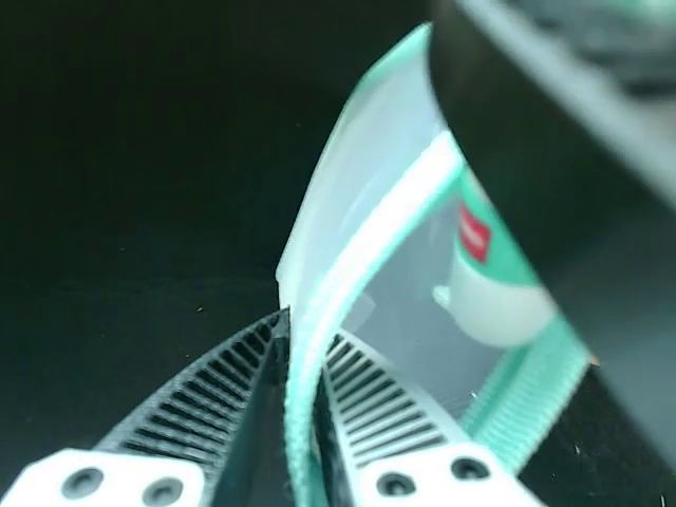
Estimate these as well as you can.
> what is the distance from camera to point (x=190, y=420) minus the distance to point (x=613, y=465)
-16.5 cm
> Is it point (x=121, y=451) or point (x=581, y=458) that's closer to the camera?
point (x=121, y=451)
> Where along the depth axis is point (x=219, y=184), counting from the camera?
26.7 cm
